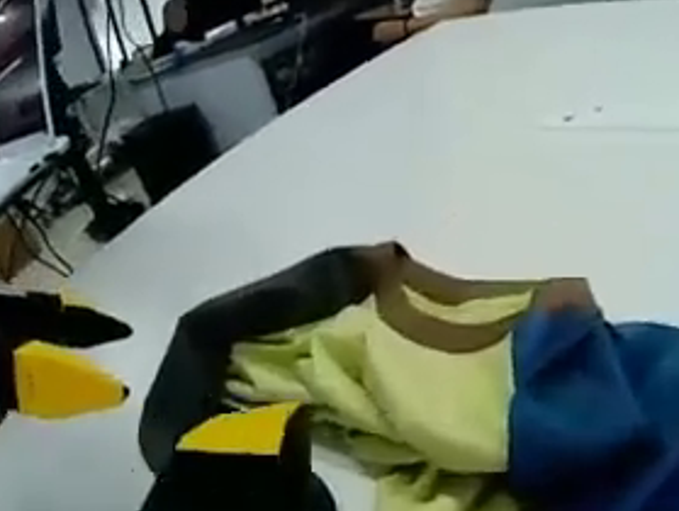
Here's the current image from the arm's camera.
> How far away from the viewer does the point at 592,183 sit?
roughly 0.337 m
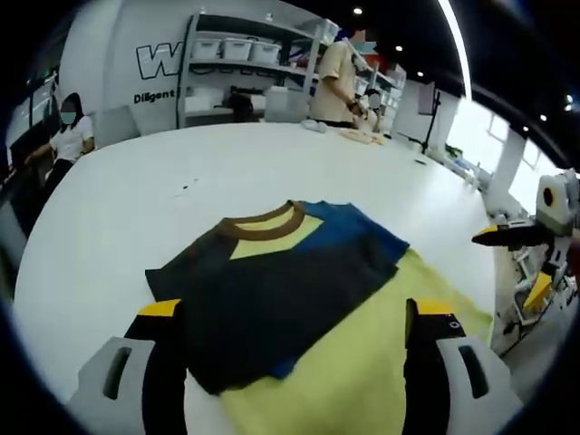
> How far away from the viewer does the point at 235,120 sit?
roughly 1.828 m
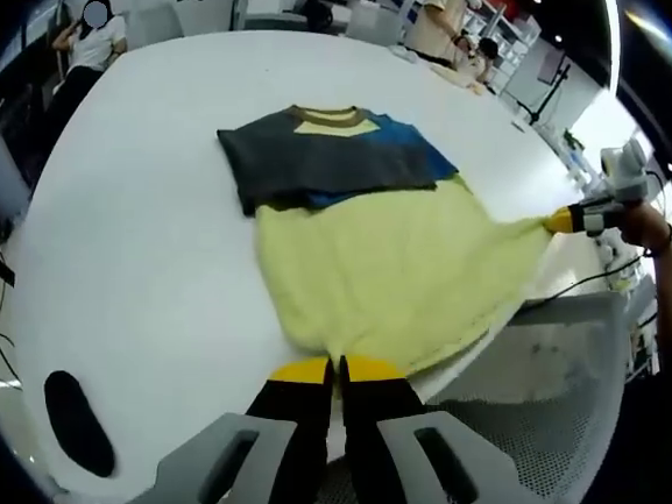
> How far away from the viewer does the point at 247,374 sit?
roughly 0.171 m
